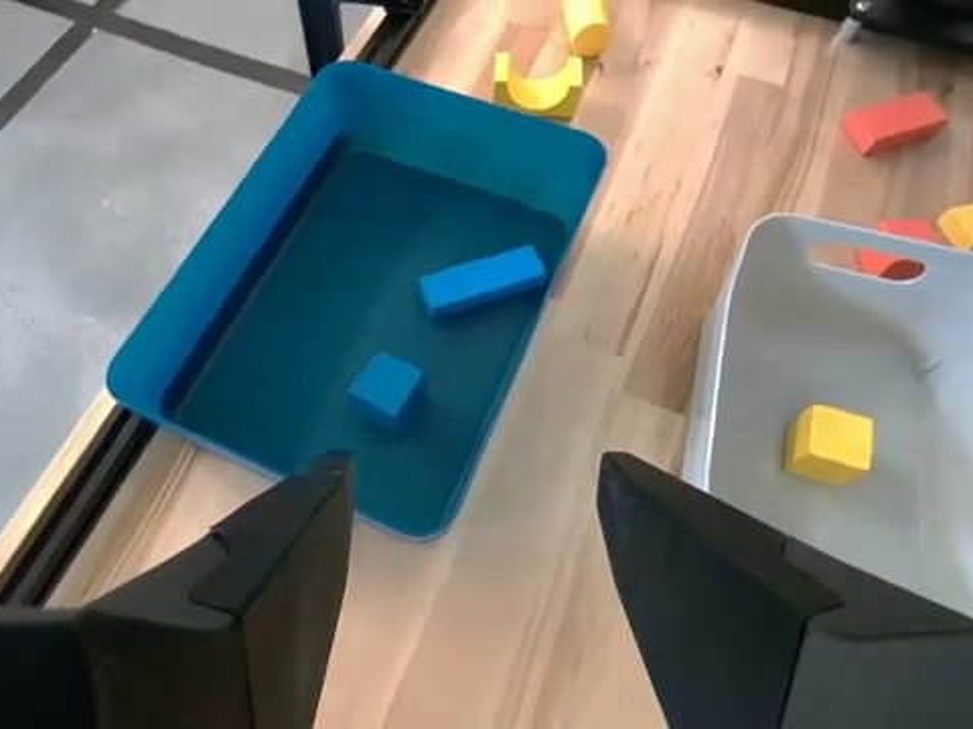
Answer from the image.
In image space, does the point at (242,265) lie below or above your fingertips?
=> above
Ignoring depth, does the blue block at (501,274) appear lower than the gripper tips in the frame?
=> no
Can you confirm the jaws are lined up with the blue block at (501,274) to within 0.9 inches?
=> no
